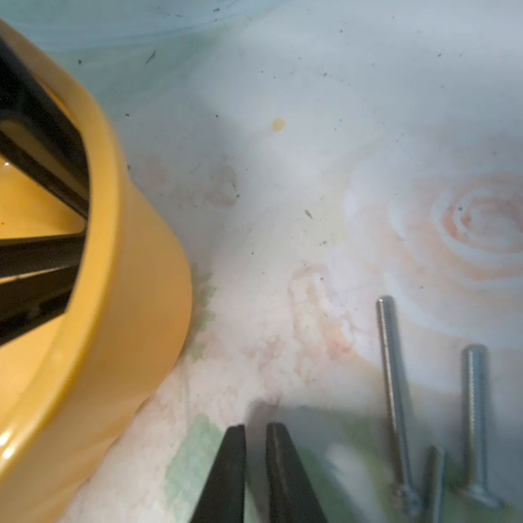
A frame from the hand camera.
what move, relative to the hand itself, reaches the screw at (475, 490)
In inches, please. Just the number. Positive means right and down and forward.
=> [2.5, 0.1, -0.5]
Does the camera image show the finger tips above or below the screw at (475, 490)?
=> above
